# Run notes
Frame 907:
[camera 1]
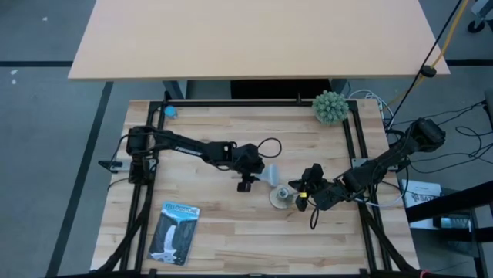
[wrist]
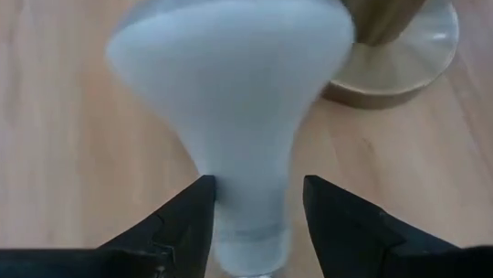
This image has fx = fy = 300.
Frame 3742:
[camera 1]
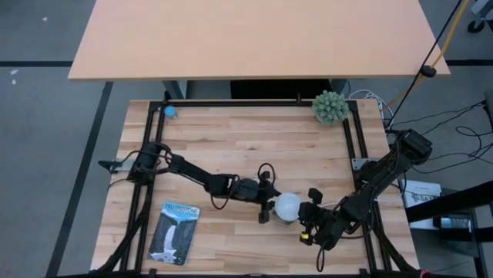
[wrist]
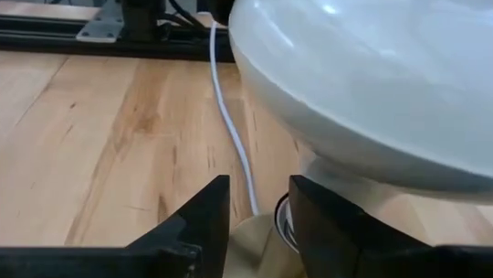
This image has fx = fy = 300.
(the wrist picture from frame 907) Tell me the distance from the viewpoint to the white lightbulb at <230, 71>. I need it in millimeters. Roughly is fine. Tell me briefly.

About 92 millimeters.

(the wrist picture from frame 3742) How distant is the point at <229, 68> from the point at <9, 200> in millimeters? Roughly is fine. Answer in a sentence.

They're about 277 millimeters apart.

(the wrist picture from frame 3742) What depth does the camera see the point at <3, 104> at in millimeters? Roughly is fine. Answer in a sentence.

It's 291 millimeters away.

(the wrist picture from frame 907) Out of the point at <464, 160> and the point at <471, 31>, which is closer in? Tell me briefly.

Going with the point at <464, 160>.

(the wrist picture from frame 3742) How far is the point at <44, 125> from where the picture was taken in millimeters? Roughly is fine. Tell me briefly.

275 millimeters.

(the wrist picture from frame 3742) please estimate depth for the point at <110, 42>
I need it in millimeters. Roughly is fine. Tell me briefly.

Close to 376 millimeters.

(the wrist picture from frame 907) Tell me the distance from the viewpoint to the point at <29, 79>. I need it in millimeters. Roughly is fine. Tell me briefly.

Looks like 166 millimeters.

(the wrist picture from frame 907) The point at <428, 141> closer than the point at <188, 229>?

no

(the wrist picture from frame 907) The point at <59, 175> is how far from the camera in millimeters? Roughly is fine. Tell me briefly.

149 millimeters, roughly.

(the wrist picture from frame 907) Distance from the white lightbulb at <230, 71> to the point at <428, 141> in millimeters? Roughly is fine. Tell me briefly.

Somewhere around 122 millimeters.

